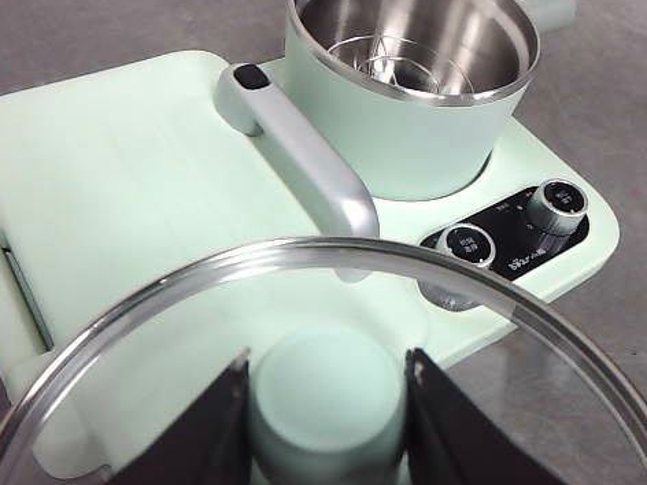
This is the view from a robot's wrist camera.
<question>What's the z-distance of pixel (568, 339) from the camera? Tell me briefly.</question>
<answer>About 16.9cm.</answer>
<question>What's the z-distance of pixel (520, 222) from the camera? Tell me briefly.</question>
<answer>About 40.0cm.</answer>
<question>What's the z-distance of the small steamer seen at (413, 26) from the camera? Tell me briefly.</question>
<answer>About 44.4cm.</answer>
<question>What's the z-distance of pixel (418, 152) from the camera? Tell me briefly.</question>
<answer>About 36.4cm.</answer>
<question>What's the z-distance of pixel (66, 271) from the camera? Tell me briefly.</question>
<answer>About 29.7cm.</answer>
